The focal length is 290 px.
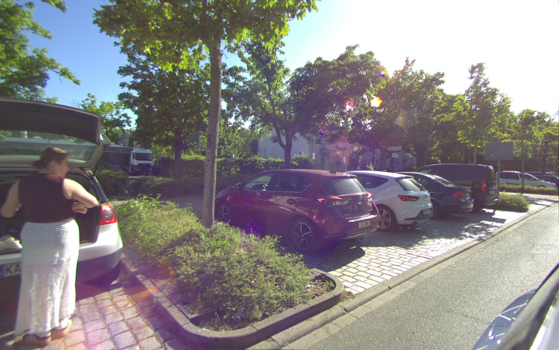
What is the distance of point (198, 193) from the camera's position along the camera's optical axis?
482 inches

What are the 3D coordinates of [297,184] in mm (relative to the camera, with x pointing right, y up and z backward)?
(416, -237, -5394)

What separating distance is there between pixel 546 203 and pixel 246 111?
17008 millimetres

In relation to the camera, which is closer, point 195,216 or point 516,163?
point 195,216

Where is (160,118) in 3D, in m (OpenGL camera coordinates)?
(-5.34, 2.36, -13.44)

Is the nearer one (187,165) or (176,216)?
(176,216)

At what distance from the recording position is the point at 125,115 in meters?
25.8

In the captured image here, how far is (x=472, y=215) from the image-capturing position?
9.75m

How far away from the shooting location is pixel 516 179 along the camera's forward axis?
79.2 ft

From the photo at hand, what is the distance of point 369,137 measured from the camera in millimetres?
27321

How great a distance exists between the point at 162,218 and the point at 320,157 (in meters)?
29.3

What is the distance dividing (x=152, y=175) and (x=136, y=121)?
2617mm

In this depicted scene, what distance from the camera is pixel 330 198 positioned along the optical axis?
5092 millimetres

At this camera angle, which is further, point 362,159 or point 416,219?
point 362,159

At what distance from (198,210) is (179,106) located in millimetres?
6599

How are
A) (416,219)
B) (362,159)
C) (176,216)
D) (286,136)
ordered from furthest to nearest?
(362,159), (286,136), (416,219), (176,216)

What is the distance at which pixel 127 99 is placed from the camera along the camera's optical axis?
546 inches

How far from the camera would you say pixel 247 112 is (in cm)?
2015

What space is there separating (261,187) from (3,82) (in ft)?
35.1

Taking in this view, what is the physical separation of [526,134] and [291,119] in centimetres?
1800

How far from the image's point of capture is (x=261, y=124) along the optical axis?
1896 cm

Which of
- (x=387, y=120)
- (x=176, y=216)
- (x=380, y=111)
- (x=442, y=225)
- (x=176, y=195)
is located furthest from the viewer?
(x=387, y=120)

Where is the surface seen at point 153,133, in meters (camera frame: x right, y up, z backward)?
(-6.04, 1.81, -14.26)
